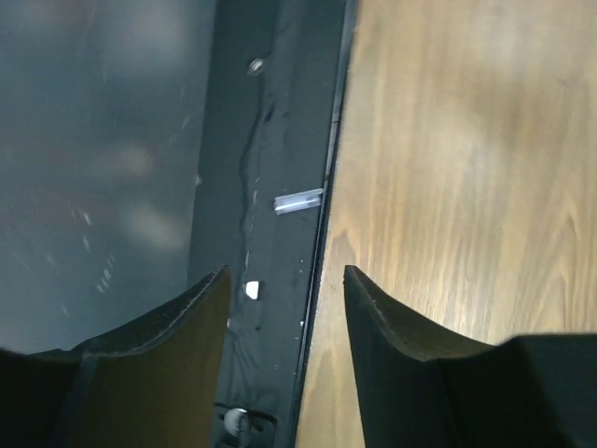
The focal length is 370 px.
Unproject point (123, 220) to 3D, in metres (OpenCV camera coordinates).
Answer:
(-0.185, -0.006, 0.380)

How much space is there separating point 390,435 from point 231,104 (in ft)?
1.054

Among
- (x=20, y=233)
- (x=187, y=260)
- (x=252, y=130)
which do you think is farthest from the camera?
(x=20, y=233)

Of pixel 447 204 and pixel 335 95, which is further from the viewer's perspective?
pixel 335 95

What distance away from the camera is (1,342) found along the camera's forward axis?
43.1 centimetres

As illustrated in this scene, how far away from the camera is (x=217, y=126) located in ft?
1.139

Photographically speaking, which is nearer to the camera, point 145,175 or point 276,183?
point 276,183

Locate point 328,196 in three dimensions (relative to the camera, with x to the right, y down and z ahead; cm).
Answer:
(2.4, -2.6, 32.4)

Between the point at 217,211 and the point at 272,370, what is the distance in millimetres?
159

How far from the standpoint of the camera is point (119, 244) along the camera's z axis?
1.253 ft

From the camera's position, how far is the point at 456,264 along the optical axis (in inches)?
11.74

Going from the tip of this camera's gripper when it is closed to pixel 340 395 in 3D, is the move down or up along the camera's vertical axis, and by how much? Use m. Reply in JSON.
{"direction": "down", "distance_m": 0.133}

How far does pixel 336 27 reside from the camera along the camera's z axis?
31.6cm

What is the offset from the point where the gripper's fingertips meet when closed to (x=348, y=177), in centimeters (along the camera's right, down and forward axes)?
(4.7, -6.1, 16.9)

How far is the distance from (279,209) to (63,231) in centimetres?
25.2

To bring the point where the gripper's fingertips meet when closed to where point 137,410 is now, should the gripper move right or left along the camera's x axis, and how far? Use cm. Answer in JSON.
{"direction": "left", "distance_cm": 2.4}

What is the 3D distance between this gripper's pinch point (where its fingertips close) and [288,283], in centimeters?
19.1

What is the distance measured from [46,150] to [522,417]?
48.8 cm

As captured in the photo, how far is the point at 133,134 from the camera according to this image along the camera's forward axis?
372 mm

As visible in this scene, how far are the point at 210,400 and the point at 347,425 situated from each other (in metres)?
0.253

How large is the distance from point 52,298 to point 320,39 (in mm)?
395

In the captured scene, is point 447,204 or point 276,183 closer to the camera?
point 447,204

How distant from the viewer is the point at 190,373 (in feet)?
0.318

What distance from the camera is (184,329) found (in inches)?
3.62

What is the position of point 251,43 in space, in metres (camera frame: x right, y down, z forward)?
(-0.046, -0.168, 0.335)

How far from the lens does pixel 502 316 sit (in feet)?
0.954

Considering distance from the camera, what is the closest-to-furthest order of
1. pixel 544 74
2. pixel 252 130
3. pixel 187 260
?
pixel 544 74 → pixel 252 130 → pixel 187 260
